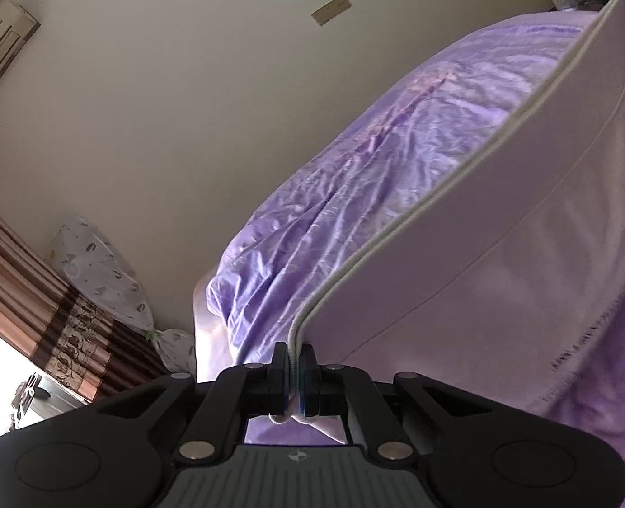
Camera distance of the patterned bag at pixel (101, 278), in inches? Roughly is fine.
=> 61 inches
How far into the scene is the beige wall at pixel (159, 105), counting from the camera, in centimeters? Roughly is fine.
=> 151 centimeters
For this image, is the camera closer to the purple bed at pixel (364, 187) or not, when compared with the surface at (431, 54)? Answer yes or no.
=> yes
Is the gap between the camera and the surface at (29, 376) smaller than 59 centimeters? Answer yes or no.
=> no
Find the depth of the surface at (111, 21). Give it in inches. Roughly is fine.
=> 49 inches
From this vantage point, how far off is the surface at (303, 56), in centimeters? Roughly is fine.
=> 161 centimeters
